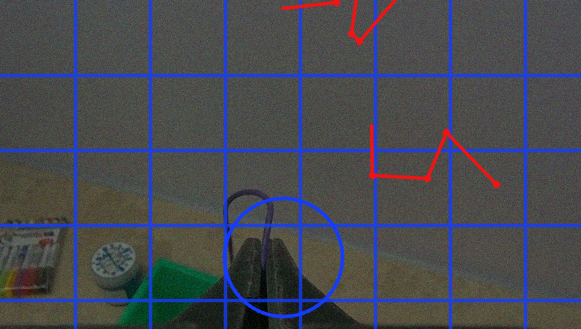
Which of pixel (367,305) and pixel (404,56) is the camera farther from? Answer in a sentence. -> Between pixel (404,56) and pixel (367,305), the one that lies farther from the camera is pixel (367,305).
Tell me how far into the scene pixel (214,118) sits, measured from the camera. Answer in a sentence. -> Seen from the camera, pixel (214,118) lies at a depth of 62.1 cm.
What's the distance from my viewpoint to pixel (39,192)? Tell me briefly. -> Looking through the camera, pixel (39,192) is about 75.3 cm away.
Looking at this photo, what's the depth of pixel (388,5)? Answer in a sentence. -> The distance from the camera to pixel (388,5) comes out to 46.3 cm.
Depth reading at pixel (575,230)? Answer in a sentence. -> Relative to the camera, pixel (575,230) sits at a depth of 58.3 cm.
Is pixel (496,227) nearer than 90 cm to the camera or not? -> yes
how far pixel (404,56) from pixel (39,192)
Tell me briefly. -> Pixel (404,56) and pixel (39,192) sit about 63.9 cm from each other.
